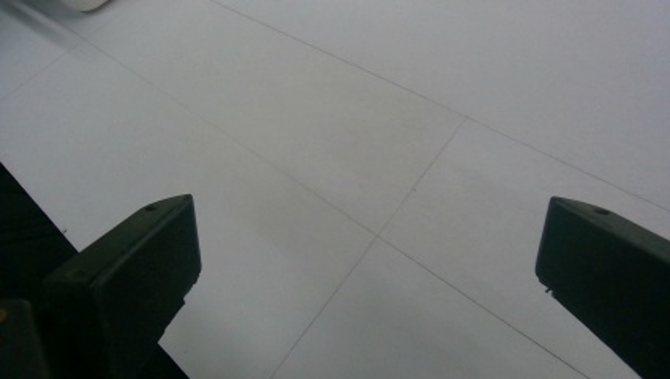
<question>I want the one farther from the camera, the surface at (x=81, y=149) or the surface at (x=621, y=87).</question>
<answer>surface at (x=81, y=149)</answer>
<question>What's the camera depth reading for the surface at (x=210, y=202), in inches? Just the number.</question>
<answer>8.0</answer>
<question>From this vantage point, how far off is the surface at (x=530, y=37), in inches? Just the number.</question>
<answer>9.0</answer>
